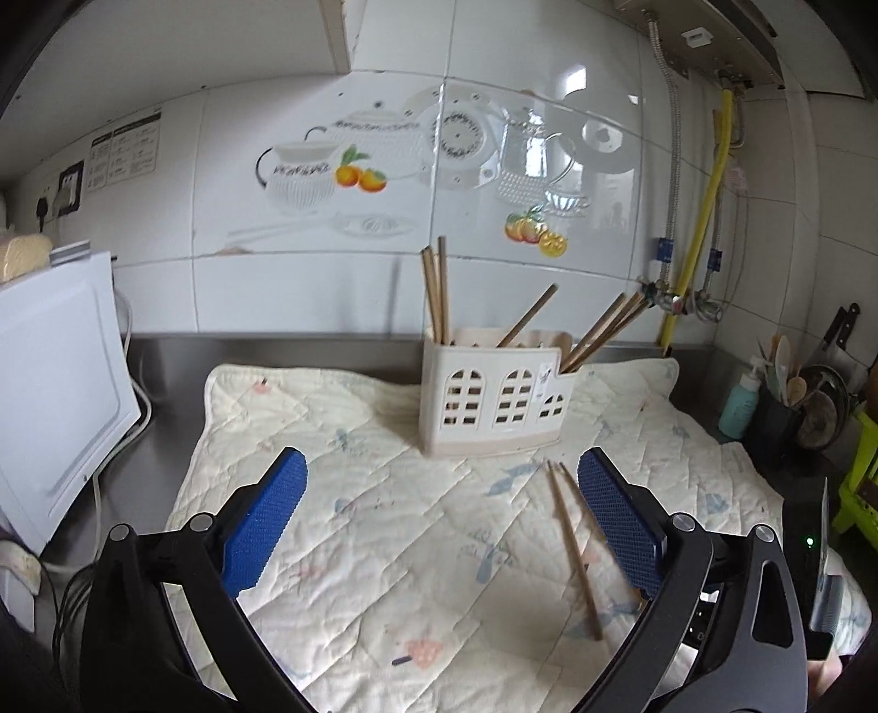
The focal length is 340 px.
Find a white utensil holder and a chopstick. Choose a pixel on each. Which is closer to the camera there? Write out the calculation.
White utensil holder: pixel (486, 399), depth ≈ 37.4 cm
Chopstick: pixel (568, 533), depth ≈ 28.4 cm
Compare the depths: 28.4 < 37.4
Answer: chopstick
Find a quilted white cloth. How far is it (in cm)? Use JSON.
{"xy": [416, 583], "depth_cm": 22.9}
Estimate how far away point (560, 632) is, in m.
0.185
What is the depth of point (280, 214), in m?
0.366
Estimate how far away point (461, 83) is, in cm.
33.9
